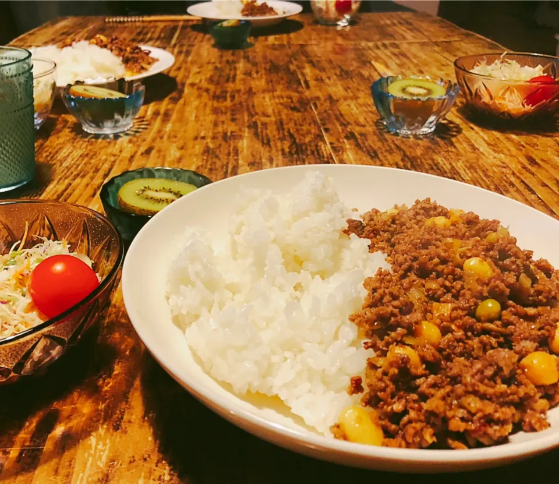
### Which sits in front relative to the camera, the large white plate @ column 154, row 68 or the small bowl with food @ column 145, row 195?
small bowl with food

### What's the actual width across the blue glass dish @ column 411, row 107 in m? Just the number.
0.080

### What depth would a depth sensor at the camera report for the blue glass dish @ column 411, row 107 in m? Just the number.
0.752

